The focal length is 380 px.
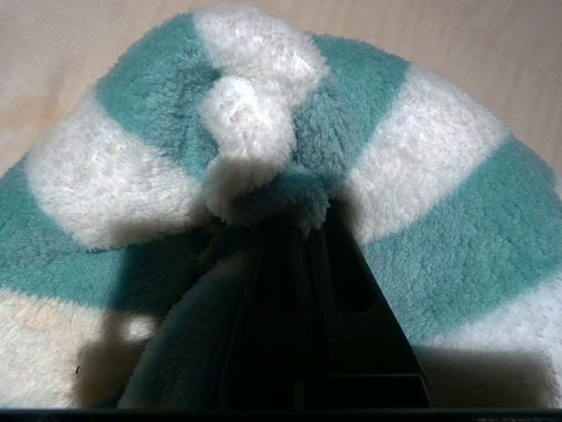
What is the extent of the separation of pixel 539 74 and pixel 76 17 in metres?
0.198

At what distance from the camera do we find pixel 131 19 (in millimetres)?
151

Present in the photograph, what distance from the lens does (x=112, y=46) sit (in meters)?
0.149

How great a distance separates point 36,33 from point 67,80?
23mm

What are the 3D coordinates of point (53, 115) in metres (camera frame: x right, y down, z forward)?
(-0.089, -0.037, 0.144)

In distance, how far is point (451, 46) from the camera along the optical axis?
0.165 m

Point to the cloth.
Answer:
[270, 200]

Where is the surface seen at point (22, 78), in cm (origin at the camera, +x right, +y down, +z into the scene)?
(-10.1, -5.2, 14.4)

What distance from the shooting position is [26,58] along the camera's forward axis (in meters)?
0.145

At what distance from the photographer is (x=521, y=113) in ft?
0.543

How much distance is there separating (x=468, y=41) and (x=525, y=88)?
0.032 meters

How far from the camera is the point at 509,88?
0.166m

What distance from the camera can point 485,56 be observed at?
0.545 ft

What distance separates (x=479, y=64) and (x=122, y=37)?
0.151m

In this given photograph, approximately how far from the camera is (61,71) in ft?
0.478
